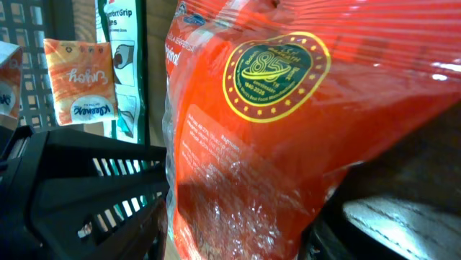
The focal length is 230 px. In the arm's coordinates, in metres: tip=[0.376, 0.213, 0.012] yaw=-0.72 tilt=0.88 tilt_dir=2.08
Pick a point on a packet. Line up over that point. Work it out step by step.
Packet: pixel (79, 60)
Spot straight below the gripper: (227, 214)
Offset right in the picture: about -0.179 m
Offset up in the picture: about 0.074 m
Picture right, in the arm's axes = (cos(yaw), sin(yaw)) = (cos(-0.72), sin(-0.72)) = (0.752, -0.659)
Picture up, in the arm's axes = (-sin(yaw), cos(yaw)) = (0.659, 0.752)
Move = offset right * picture right + offset up * picture up = -0.179 * (0.752, -0.659) + 0.074 * (0.659, 0.752) = (-0.086, 0.174) m
Goal = tip + move = (0.376, 0.213) + (-0.086, 0.174) = (0.290, 0.387) m
Distance to move = sqrt((-0.086)^2 + 0.174^2) = 0.194 m
Lined up before the move (within 0.02 m)? 0.194 >= 0.02, so no
